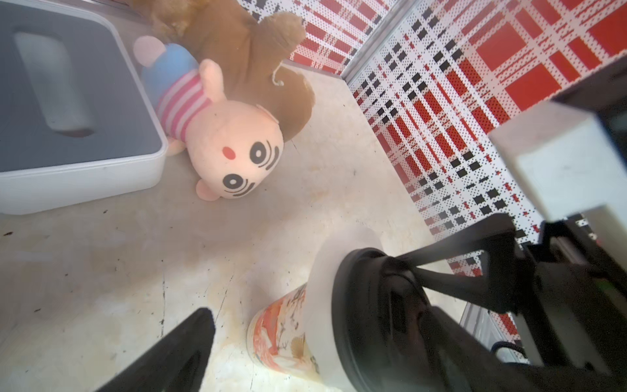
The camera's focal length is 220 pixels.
**Question:** Which way is the brown plush from the fingertips, left or right, and how far, in meters? Round it.
**Answer:** left 0.12

**Question:** how far ahead along the gripper direction is the brown plush
(in meters) Round it. Digits only.
**Answer:** 0.25

**Question:** up or down, end-effector frame, gripper line to the brown plush, how far
(in meters) Round it.
**Answer:** up 0.13

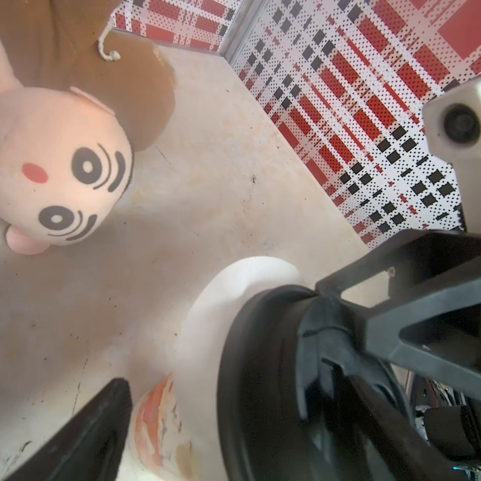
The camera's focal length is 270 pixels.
**Question:** Which way is the brown plush from the fingertips, left or right, and how far, in meters? Round it.
**Answer:** left 0.15

**Question:** how far ahead along the gripper direction is the brown plush
(in meters) Round it. Digits only.
**Answer:** 0.21

**Question:** up or down, end-effector frame, gripper line to the brown plush, how far
(in meters) Round it.
**Answer:** up 0.13

